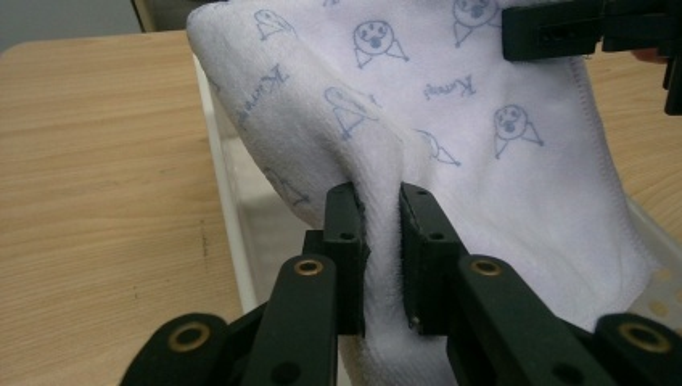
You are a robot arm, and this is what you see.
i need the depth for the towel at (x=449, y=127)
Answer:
about 16.2 centimetres
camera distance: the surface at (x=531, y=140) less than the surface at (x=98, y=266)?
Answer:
yes
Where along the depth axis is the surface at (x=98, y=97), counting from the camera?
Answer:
about 31.5 centimetres
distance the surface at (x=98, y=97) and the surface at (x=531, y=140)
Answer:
about 35.1 centimetres
